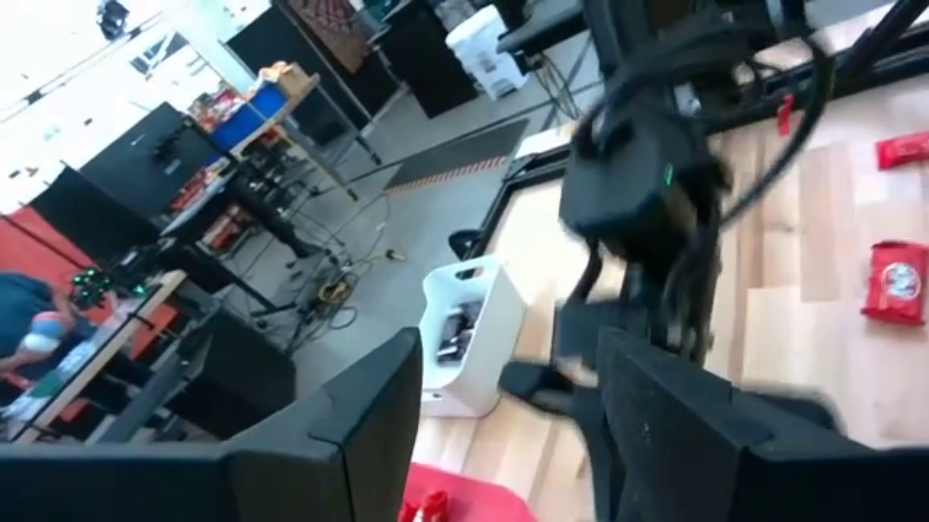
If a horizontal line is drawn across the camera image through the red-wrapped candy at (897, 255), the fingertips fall below it.
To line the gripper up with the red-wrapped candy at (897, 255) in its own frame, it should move 33.8 cm to the right and 6.7 cm down.
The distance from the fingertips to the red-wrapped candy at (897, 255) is 43.4 cm.
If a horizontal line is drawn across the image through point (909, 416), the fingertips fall above it.
